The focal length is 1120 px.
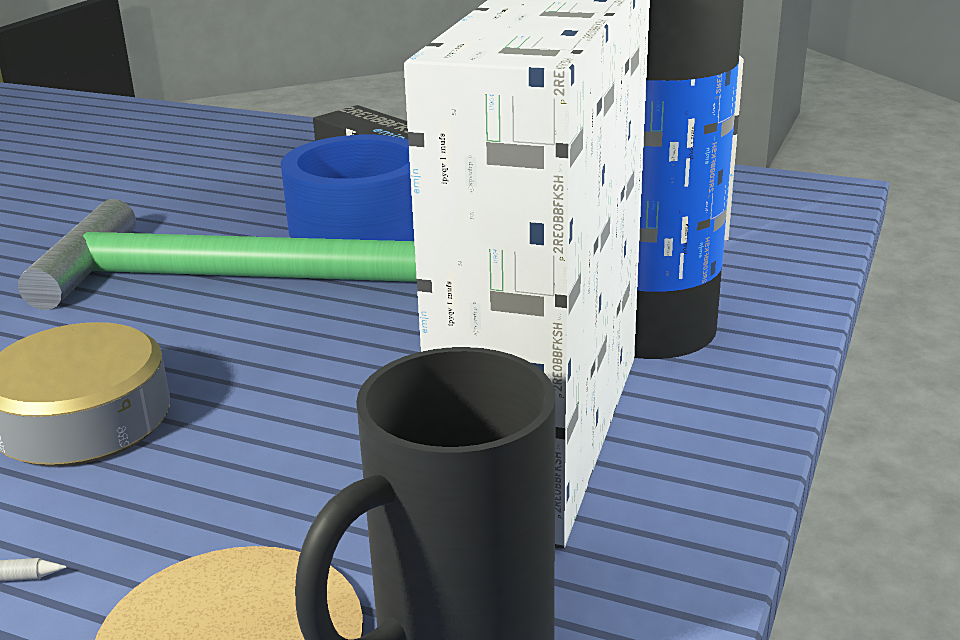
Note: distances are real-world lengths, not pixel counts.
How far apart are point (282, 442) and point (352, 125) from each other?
14.51 inches

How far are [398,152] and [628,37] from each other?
326 millimetres

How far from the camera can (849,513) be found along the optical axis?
1.588m

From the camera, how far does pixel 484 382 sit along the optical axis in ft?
1.301

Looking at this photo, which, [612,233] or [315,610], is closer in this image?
[315,610]

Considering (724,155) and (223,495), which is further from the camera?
(724,155)

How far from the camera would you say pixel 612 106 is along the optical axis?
0.447m

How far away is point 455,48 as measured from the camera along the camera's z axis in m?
0.393

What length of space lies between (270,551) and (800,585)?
1.150m

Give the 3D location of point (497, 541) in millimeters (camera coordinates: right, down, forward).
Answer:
(6, 71, 356)

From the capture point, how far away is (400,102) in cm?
339.7

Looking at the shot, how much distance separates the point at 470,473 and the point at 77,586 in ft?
0.651

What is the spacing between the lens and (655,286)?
0.573 m

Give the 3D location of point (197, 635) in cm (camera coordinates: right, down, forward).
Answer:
(-10.5, 11.7, 41.5)

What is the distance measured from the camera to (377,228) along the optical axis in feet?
2.351

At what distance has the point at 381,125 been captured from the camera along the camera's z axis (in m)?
0.838
